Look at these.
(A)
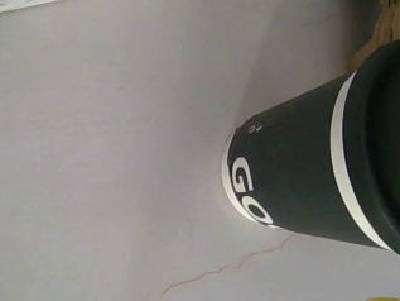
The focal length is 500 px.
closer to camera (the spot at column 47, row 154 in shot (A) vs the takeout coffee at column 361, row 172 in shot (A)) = the takeout coffee at column 361, row 172 in shot (A)
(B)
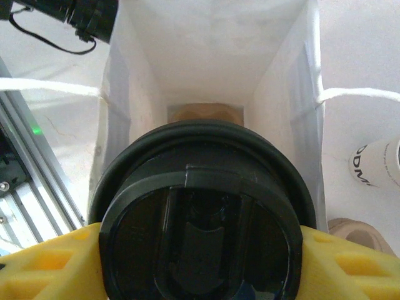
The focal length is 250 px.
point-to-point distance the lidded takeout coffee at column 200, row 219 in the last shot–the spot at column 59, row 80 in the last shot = 41.8 centimetres
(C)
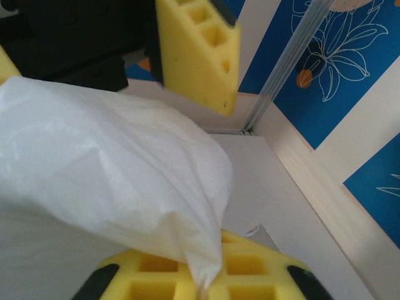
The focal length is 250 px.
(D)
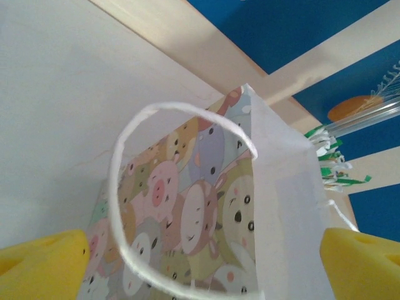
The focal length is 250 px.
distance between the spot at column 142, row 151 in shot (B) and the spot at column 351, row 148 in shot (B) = 40.7 centimetres
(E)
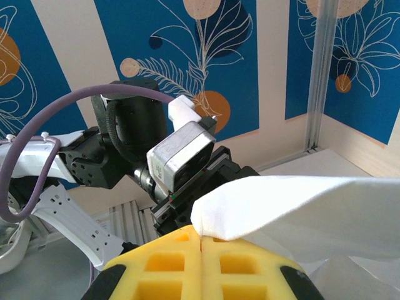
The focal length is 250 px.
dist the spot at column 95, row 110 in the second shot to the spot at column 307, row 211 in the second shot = 37.6 centimetres
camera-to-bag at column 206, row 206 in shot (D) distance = 17.0 centimetres
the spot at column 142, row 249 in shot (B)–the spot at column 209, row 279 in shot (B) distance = 2.3 centimetres
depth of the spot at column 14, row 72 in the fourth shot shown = 32.9 centimetres
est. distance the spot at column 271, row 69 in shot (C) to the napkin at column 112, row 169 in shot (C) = 85.8 centimetres
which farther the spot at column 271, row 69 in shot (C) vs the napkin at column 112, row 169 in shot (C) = the spot at column 271, row 69 in shot (C)
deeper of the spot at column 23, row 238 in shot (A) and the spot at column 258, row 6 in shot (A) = the spot at column 258, row 6 in shot (A)
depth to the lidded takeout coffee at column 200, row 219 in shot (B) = 7.5 centimetres
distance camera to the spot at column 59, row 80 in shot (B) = 39.8 centimetres
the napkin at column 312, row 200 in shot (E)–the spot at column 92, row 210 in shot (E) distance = 86.4 centimetres
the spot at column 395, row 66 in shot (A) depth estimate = 18.9 centimetres
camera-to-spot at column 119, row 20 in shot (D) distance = 51.2 centimetres
